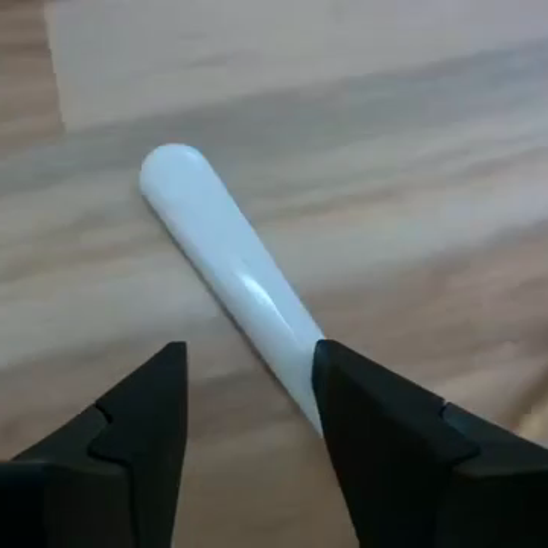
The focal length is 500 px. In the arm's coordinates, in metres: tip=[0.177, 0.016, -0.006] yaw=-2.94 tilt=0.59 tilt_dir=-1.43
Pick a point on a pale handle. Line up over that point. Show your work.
Pale handle: at (226, 267)
Where the gripper would land: (248, 367)
Error right in the picture ≈ -0.006 m
Error up in the picture ≈ 0.022 m
Picture right, in the arm's axes = (cos(yaw), sin(yaw)) = (cos(-2.94), sin(-2.94)) = (-0.980, -0.200)
Picture up, in the arm's axes = (-sin(yaw), cos(yaw)) = (0.200, -0.980)
Move = error right × picture right + error up × picture up = -0.006 × (-0.980, -0.200) + 0.022 × (0.200, -0.980) = (0.010, -0.020) m
New position = tip + move = (0.177, 0.016) + (0.010, -0.020) = (0.187, -0.004) m
Distance to move = √(0.010² + (-0.020)²) = 0.022 m
Already lined up (within 0.02 m)? 0.022 ≥ 0.02, so no
